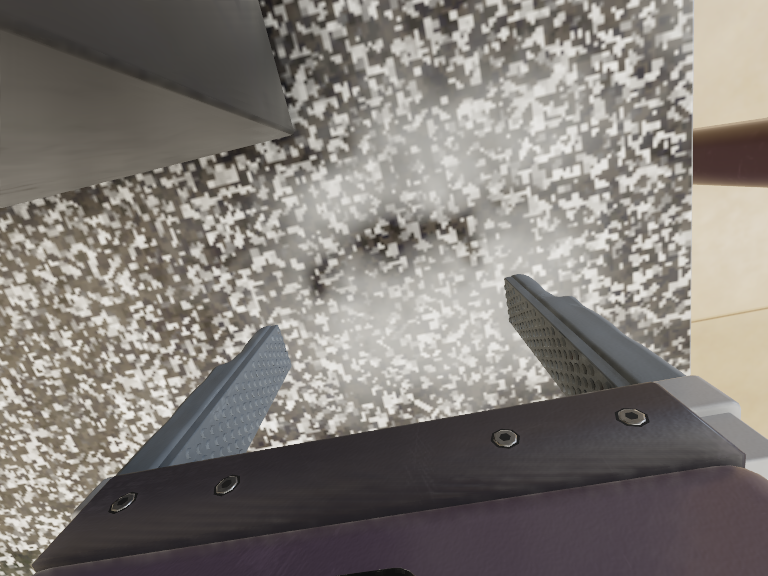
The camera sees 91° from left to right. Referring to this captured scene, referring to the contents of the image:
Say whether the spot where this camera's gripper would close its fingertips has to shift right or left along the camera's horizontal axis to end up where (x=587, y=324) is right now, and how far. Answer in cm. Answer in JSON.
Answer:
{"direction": "right", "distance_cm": 5.8}

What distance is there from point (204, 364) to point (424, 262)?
0.532 ft

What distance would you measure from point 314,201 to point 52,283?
0.18 m

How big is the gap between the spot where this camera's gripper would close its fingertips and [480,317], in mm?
78

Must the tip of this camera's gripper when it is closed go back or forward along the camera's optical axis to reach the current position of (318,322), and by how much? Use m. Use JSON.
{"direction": "forward", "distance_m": 0.057}

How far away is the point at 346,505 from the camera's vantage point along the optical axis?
0.06m

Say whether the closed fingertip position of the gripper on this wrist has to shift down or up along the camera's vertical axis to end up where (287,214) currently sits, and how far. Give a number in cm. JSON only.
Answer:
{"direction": "up", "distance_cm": 6.1}

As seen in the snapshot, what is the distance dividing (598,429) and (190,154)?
20.0cm

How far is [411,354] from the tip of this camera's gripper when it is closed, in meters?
0.07

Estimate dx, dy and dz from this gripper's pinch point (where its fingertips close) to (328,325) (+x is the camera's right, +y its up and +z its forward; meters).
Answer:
(-0.040, -0.007, 0.058)

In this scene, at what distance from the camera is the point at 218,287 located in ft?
0.78

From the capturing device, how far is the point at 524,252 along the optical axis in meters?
0.23

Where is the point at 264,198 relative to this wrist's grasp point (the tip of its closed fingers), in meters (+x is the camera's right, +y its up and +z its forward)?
(-0.074, 0.070, 0.035)

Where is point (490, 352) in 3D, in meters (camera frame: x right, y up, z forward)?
(0.069, -0.042, 0.245)

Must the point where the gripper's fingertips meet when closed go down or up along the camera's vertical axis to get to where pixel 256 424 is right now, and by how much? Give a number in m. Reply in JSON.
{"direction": "down", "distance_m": 0.035}

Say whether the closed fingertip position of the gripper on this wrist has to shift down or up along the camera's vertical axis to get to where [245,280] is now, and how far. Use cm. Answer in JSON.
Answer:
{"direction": "up", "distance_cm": 2.2}

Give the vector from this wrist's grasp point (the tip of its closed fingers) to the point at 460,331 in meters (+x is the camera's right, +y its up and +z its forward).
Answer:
(0.045, -0.010, 0.056)

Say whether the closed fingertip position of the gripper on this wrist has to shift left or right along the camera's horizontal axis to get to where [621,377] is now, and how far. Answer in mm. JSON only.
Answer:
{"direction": "right", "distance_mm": 52}

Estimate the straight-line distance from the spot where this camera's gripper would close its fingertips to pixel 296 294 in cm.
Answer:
8.0

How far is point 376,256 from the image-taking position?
0.749 feet
